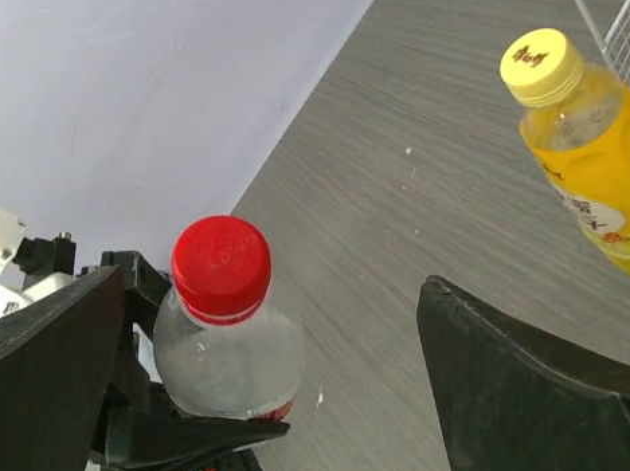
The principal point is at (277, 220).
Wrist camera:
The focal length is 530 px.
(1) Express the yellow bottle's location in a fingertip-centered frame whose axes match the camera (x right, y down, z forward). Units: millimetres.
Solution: (167, -43, 103)
